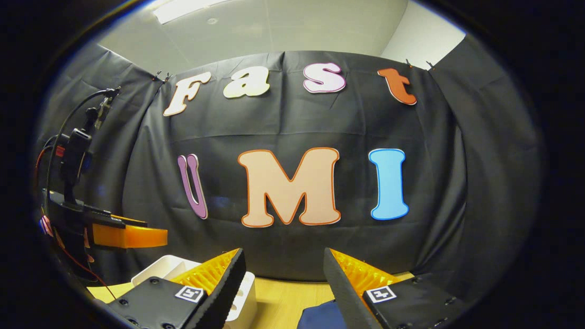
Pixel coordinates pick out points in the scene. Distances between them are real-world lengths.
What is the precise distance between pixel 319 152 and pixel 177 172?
0.61m

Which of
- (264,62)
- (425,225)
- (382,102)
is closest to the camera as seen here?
(425,225)

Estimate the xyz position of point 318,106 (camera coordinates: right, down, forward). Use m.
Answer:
(0.102, -0.260, 0.631)

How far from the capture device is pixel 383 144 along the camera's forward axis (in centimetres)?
59.2

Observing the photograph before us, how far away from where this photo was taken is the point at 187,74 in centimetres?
74.9

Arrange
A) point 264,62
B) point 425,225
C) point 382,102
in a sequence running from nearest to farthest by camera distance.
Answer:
1. point 425,225
2. point 382,102
3. point 264,62

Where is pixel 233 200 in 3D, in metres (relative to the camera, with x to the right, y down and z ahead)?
(-0.223, 0.152, 0.599)

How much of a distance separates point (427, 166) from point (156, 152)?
4.036 feet

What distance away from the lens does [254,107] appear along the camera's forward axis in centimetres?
64.9

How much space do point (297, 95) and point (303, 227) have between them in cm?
58.2

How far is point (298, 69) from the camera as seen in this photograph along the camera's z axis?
68.2 cm

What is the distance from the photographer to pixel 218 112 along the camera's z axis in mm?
657

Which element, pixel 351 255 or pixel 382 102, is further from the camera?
pixel 382 102

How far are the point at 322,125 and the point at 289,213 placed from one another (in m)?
0.38

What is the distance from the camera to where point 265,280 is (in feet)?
1.85

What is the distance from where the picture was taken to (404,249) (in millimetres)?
491

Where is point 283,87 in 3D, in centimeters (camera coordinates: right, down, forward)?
(-3.7, -37.7, 66.2)

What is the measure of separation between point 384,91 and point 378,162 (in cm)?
39.0

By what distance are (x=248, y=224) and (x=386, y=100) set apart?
0.82 metres

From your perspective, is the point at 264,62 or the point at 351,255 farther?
the point at 264,62

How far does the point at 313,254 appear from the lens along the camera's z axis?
1.791 feet

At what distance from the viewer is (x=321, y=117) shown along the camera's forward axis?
61.8cm

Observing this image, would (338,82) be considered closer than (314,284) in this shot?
No
